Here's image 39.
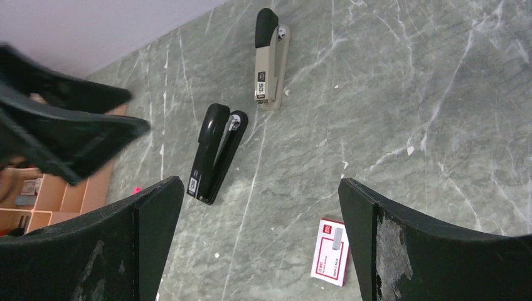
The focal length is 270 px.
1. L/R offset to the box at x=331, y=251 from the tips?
7.7 cm to the right
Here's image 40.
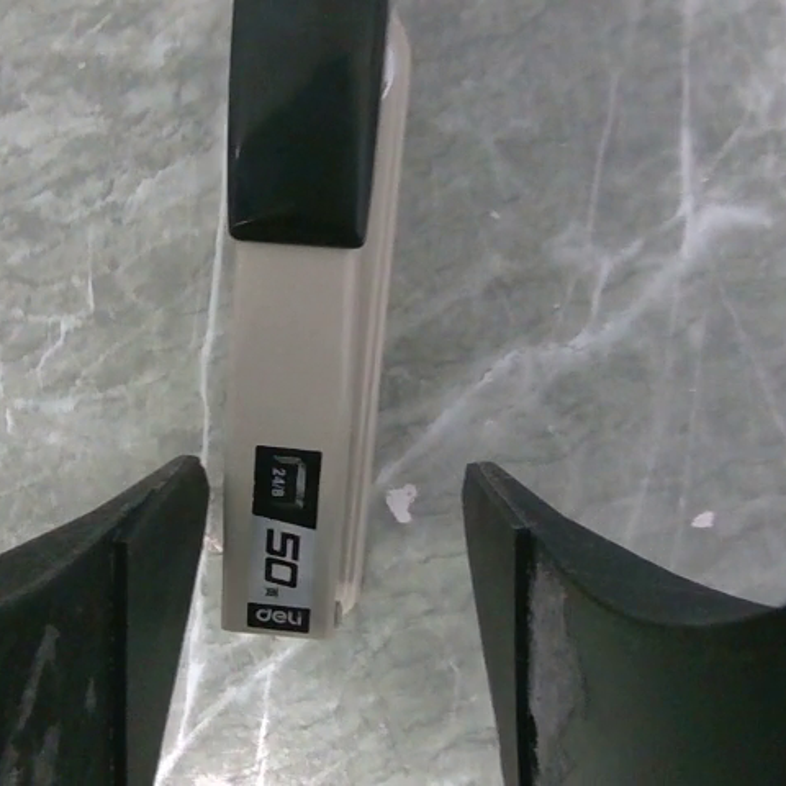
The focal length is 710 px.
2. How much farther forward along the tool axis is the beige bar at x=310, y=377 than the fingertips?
About 0.7 cm
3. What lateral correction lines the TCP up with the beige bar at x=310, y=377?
0.4 cm to the left
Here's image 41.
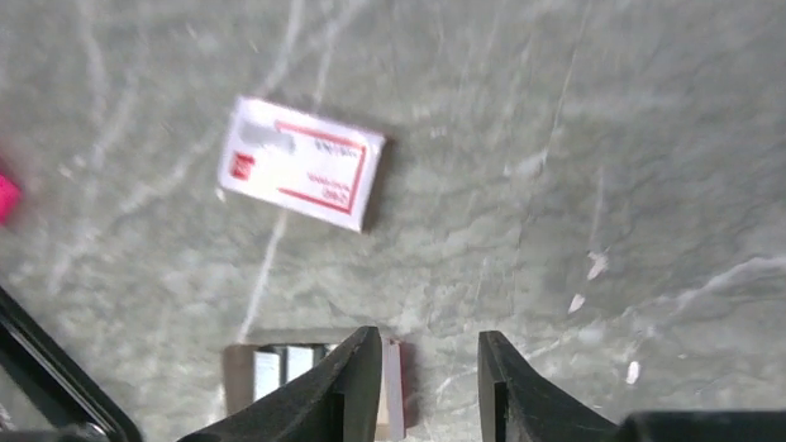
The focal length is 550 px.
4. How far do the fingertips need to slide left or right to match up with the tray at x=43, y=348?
19.7 cm to the left
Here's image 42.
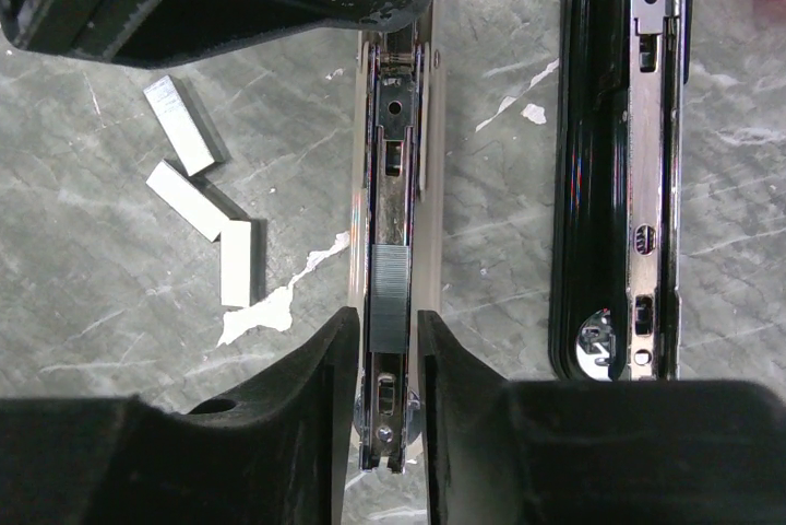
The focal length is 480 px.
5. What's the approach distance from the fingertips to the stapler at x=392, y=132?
About 4.5 cm
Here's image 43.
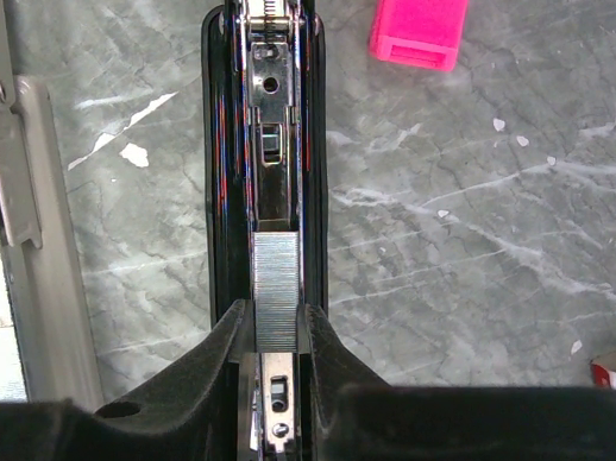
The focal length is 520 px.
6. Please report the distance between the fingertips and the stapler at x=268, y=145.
About 4.8 cm
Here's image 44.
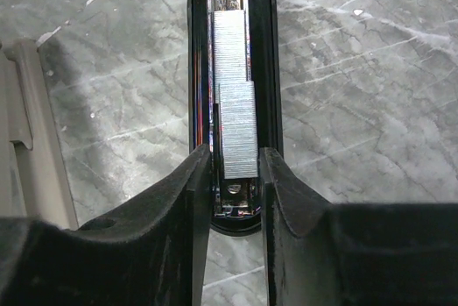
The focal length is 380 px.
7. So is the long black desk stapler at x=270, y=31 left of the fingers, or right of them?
Right
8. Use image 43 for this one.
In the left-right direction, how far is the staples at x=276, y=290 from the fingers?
0.1 cm to the left
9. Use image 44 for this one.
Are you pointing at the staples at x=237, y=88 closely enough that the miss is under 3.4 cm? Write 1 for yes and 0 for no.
1
